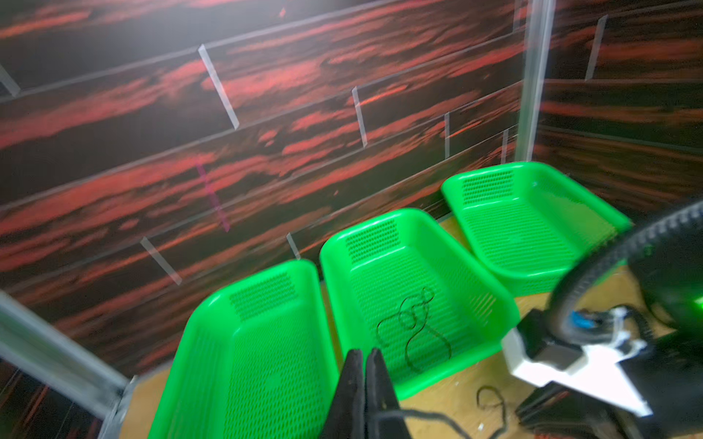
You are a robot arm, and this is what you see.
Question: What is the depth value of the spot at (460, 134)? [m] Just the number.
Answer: 0.651

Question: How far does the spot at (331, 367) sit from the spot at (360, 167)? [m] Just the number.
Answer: 0.378

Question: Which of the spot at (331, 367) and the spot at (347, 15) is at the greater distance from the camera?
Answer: spot at (347, 15)

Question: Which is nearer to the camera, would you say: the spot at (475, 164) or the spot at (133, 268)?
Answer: spot at (133, 268)

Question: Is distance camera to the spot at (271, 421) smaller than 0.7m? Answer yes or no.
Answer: yes

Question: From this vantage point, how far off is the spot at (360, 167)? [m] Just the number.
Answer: 0.564

